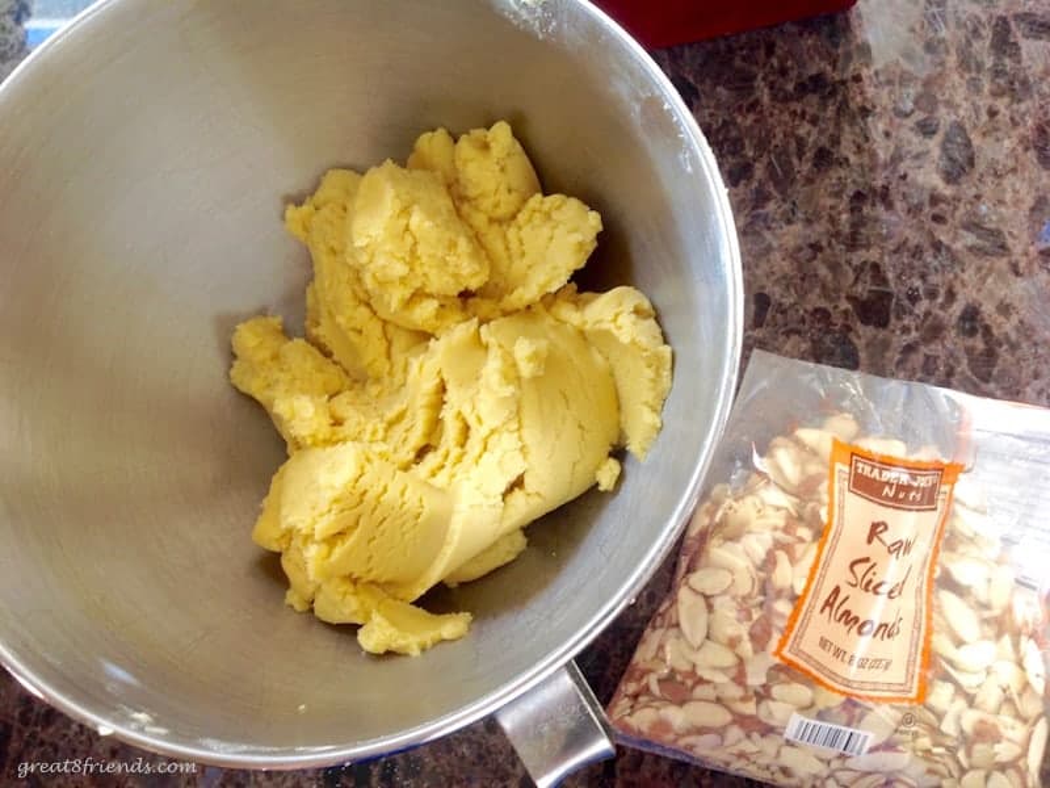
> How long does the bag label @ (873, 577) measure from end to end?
I'd guess 8.8cm.
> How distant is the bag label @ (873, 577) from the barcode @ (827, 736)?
Approximately 5.9cm.
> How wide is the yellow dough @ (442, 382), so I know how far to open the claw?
About 14.7cm.
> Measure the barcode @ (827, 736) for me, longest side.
I make the barcode @ (827, 736) about 3.1cm.
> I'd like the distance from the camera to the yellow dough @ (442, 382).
48.9cm.
